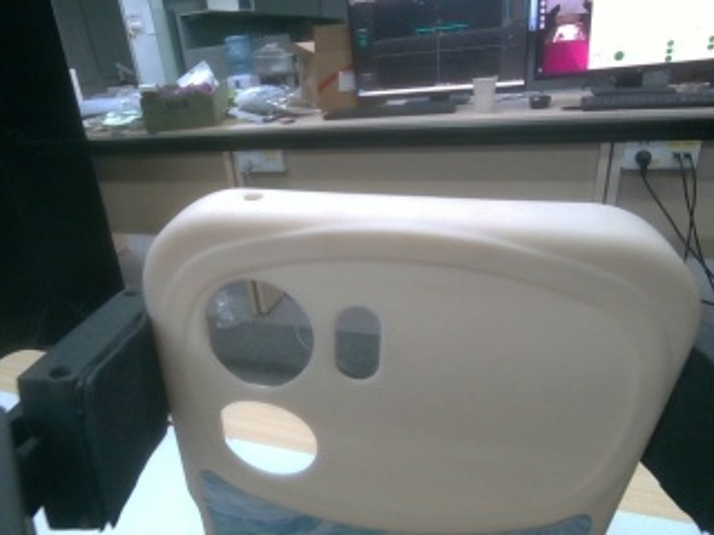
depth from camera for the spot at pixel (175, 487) 384 mm.
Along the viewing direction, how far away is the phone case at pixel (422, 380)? 74 mm.
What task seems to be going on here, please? A gripper seems to be holding or handling a phone case.
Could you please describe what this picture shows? A pale, rounded panel with several cut-out holes stands upright close to the camera between dark gripper parts, with a cluttered desk and two monitors in the background.
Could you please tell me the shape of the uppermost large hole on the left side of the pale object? Round, like a circle.
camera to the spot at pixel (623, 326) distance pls 67 mm.
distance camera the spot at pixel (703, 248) 1371 mm.
